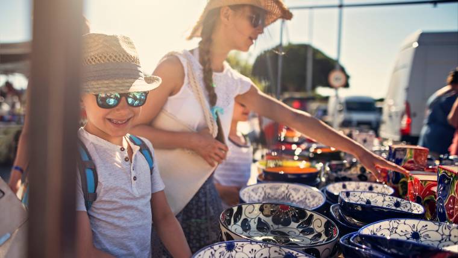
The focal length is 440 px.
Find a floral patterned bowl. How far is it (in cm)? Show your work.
Location: (416, 232)
Edge pixels: (359, 229), (457, 238)
Apparent size = sqrt((457 - 359)^2 + (238 - 229)^2) = 98 px
Actual size ≈ 23.4 cm
Distance from the camera = focal length * actual size / apparent size = 440 * 23.4 / 98 = 105.1 cm
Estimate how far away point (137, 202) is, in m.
1.278
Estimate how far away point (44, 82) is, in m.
0.648
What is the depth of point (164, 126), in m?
1.607
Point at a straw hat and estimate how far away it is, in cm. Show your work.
Location: (112, 66)
Edge pixels: (83, 47), (152, 89)
Apparent size = sqrt((152 - 83)^2 + (89 - 47)^2) = 81 px
Actual size ≈ 22.1 cm
Distance from the camera = focal length * actual size / apparent size = 440 * 22.1 / 81 = 120.0 cm
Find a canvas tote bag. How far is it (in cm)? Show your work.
Location: (184, 160)
Edge pixels: (175, 214), (190, 60)
Apparent size = sqrt((190 - 175)^2 + (214 - 60)^2) = 155 px
Actual size ≈ 56.6 cm
Distance from the camera = focal length * actual size / apparent size = 440 * 56.6 / 155 = 160.7 cm
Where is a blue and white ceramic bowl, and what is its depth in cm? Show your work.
Location: (377, 207)
Edge pixels: (338, 202), (424, 211)
Apparent size = sqrt((424 - 338)^2 + (211 - 202)^2) = 86 px
Actual size ≈ 22.7 cm
Distance from the camera = focal length * actual size / apparent size = 440 * 22.7 / 86 = 116.1 cm
